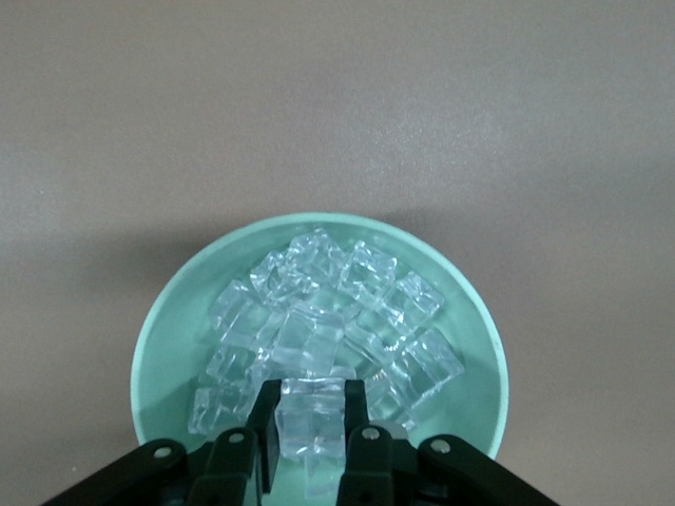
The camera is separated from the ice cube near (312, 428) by 15.3 cm.
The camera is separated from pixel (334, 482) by 17.3 cm.
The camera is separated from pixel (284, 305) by 17.0 cm.
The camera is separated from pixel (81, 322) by 19.7 cm.
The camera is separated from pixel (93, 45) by 18.0 cm.
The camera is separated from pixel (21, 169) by 18.7 cm.
